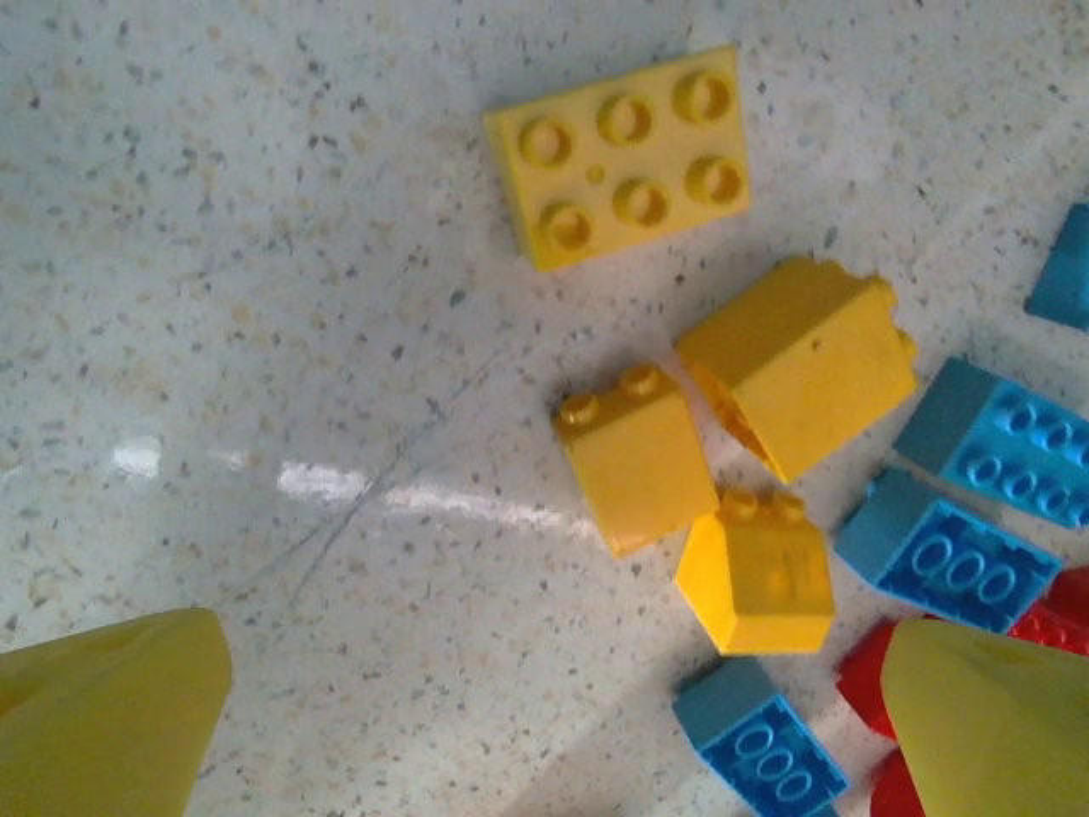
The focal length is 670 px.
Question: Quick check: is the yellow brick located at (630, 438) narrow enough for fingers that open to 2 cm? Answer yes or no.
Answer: no

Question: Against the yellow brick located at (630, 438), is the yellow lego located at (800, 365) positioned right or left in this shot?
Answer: right

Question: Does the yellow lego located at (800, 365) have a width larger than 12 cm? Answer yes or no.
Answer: no

